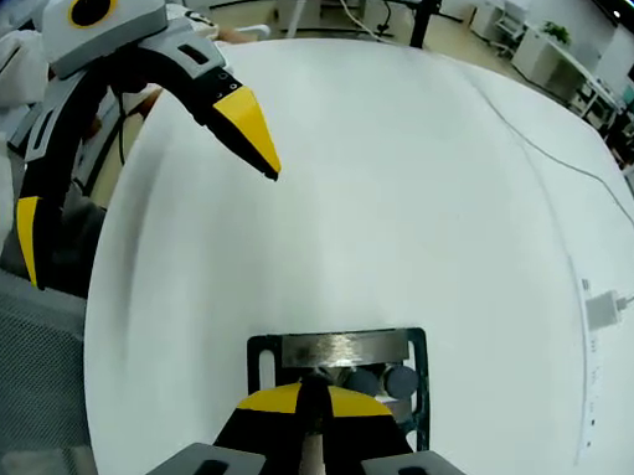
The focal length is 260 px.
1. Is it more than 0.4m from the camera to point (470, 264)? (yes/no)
no
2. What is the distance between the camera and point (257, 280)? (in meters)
0.205
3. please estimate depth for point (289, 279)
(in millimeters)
207
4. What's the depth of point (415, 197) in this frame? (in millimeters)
246
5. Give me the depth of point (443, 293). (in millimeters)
206
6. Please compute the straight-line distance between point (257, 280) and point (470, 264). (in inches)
7.6
